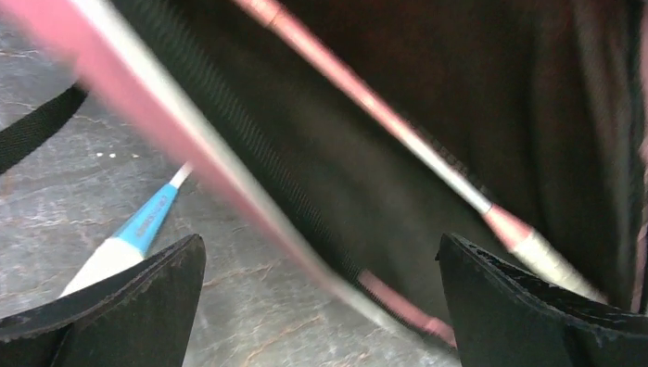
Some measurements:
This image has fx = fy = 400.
<question>what is distance of the point at [527, 325] to the camera
I need it in millimeters. Leave out the unit.</question>
<answer>83</answer>
<question>Estimate the camera's range to the point at [323, 346]. I need it in millimeters. Leave out the unit.</question>
<answer>279</answer>
<question>Estimate, in the real 3D scene, the distance from the point at [82, 244] to the point at [527, 325]. I need it in millimeters. Leave out the unit.</question>
<answer>243</answer>
